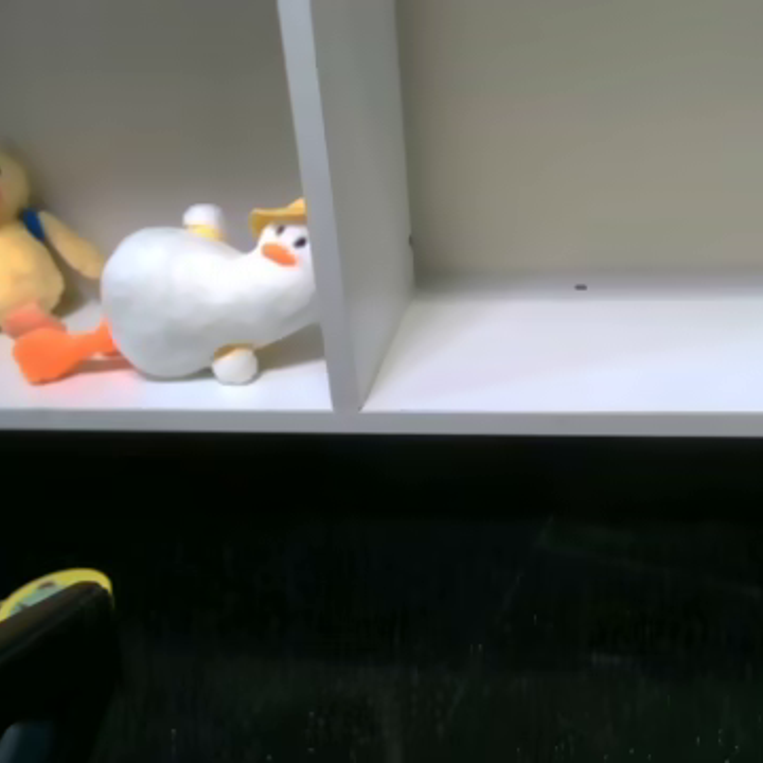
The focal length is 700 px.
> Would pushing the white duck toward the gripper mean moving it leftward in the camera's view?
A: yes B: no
B: no
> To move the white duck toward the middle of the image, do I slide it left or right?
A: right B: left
A: right
